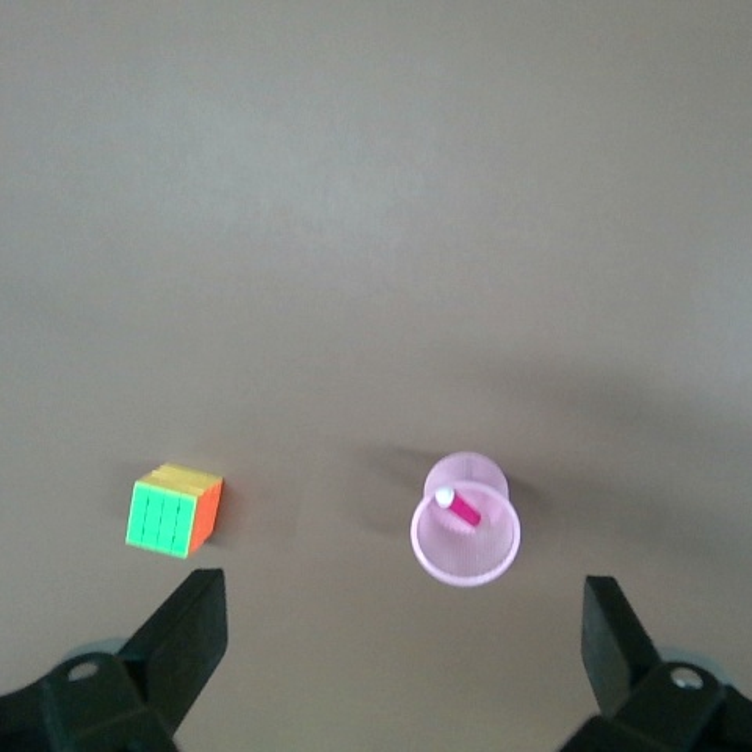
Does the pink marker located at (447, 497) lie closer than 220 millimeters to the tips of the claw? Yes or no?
no
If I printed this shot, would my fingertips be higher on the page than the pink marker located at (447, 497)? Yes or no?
no
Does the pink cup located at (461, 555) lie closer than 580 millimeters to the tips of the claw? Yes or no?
yes
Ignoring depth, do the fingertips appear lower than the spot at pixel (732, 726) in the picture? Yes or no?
no
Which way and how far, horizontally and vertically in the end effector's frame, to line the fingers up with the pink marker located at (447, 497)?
13 millimeters right, 55 millimeters down
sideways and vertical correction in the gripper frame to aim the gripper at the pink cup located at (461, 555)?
26 millimeters right, 125 millimeters down
